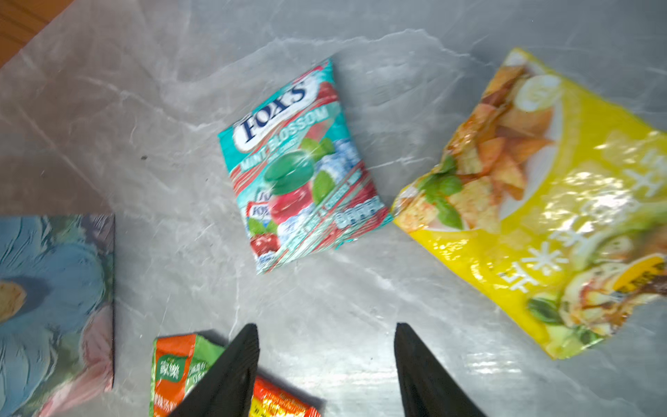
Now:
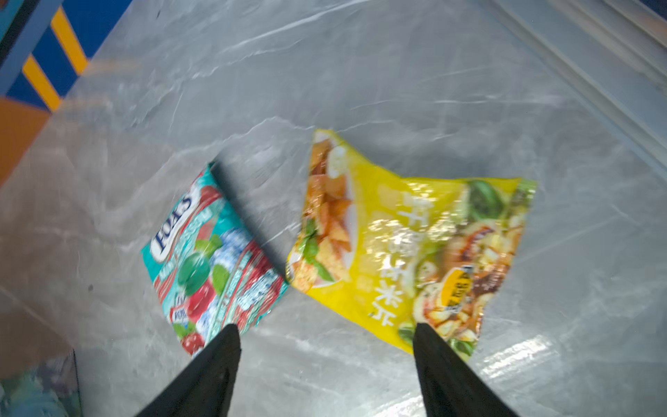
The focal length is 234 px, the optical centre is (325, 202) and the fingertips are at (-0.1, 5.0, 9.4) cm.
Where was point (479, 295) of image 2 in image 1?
[643, 293]
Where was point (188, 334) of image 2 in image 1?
[264, 234]
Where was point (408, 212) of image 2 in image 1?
[638, 173]
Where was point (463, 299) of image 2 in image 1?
[633, 291]
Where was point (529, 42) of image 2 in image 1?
out of view
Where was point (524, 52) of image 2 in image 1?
out of view
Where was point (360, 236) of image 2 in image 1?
[544, 185]
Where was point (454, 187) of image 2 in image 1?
out of view
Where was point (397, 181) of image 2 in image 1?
[645, 132]
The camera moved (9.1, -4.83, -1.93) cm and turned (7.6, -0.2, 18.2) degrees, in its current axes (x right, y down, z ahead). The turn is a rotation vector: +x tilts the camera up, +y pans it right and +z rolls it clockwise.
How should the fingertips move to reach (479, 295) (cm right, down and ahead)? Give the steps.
Same point in image 1: (643, 293)
Lens distortion: small
With the camera's turn undone = (643, 293) rotated by (-7.6, 0.2, -18.2) degrees = (674, 219)
Parallax in x = 674 - 479 = 195 px
Pixels from centre = 674 - 325 = 349 px
Depth = (focal length * move right - pixels from centre * move ahead) / parallax = (234 * 9.1 - 349 * (-1.93)) / 195 = (2129.4 - (-673.57)) / 195 = 2802.97 / 195 = 14.4 cm
Right of the camera: about 9.5 cm
Down from the camera: about 5.4 cm
From the fingertips = (right, down, depth) - fingertips = (9.5, 5.4, 14.4) - (-0.1, 5.0, 9.4) = (9.6, 0.4, 5.0) cm
Is that point where the fingertips would close? no
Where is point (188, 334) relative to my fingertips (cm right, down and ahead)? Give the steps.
Same point in image 1: (264, 234)
Lens distortion: small
With the camera's turn undone = (264, 234) rotated by (-7.6, 0.2, -18.2) degrees = (281, 284)
Parallax in x = 281 - 188 = 93 px
Pixels from centre = 281 - 325 = -44 px
Depth = (focal length * move right - pixels from centre * move ahead) / parallax = (234 * 9.1 - (-44) * (-1.93)) / 93 = (2129.4 - 84.92) / 93 = 2044.48 / 93 = 22.0 cm
Right of the camera: about -12.9 cm
Down from the camera: about 11.7 cm
From the fingertips = (right, down, depth) - fingertips = (-12.9, 11.7, 22.0) - (-0.1, 5.0, 9.4) = (-12.8, 6.7, 12.6) cm
Is that point where the fingertips would close? no
